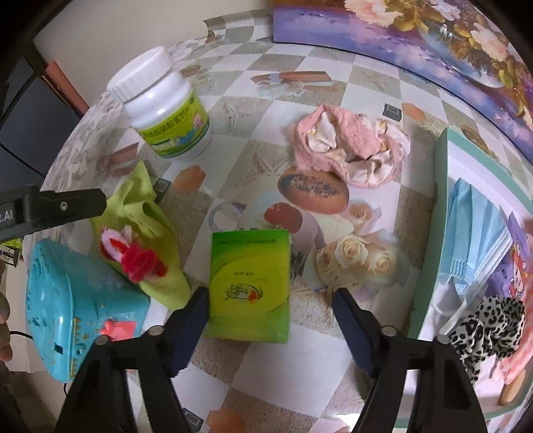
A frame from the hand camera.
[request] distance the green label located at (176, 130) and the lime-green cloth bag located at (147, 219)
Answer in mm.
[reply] ~70 mm
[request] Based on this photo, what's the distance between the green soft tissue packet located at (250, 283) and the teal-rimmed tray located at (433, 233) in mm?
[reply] ~124 mm
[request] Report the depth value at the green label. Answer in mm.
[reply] 128 mm from the camera.
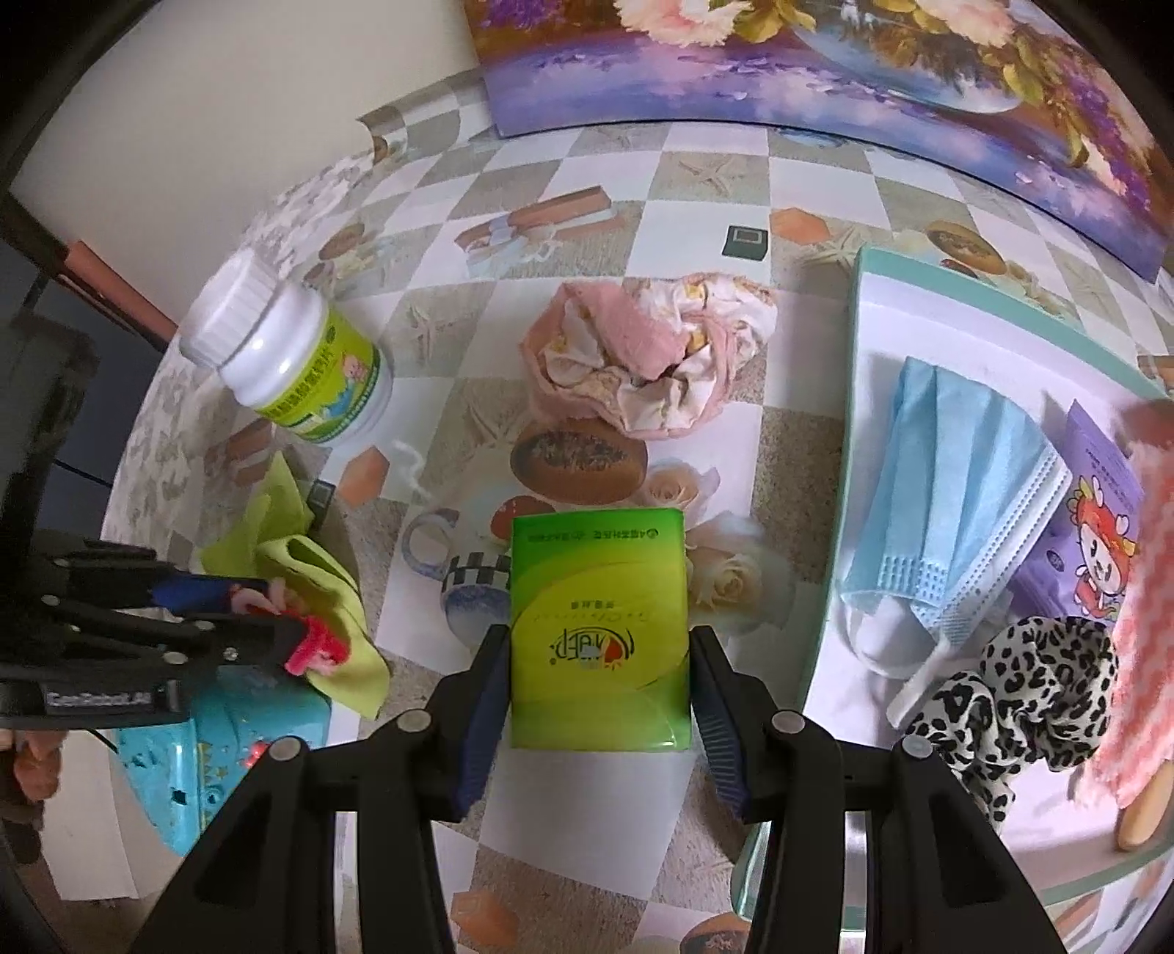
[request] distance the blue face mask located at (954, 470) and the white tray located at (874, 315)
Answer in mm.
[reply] ~80 mm
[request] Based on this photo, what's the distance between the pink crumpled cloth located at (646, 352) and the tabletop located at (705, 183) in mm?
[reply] ~149 mm
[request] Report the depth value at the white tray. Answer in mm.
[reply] 145 mm from the camera.
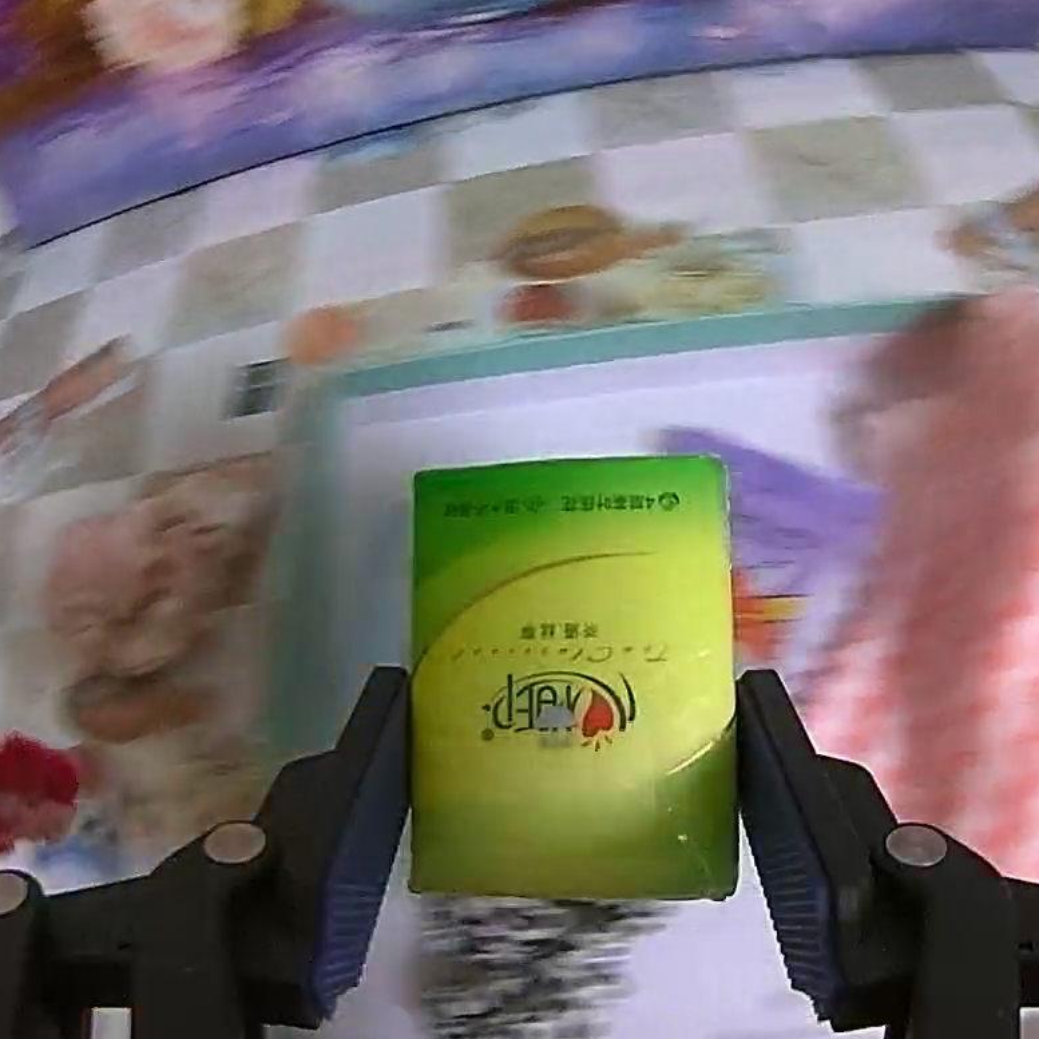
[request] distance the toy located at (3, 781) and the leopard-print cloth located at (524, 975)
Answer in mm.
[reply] ~128 mm
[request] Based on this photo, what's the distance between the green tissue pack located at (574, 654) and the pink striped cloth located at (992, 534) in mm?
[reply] ~132 mm
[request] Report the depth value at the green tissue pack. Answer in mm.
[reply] 107 mm from the camera.
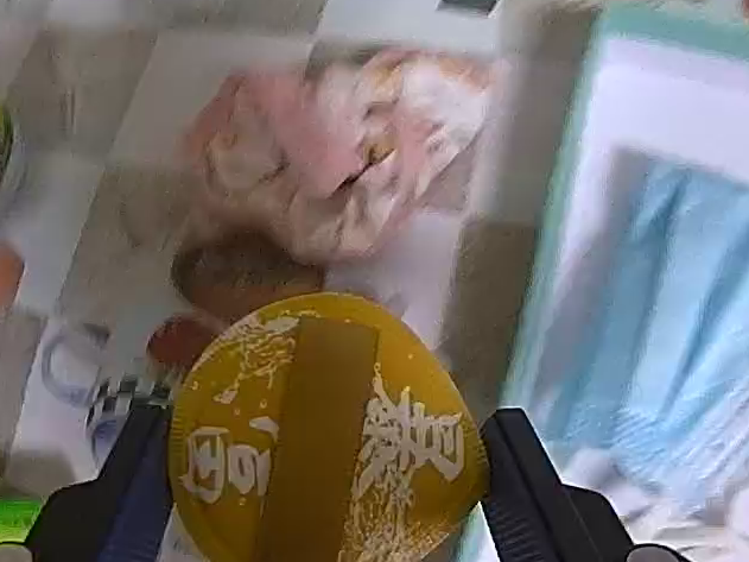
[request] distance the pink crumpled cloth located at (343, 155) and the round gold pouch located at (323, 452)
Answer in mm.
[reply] ~112 mm
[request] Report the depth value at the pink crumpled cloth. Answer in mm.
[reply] 204 mm from the camera.
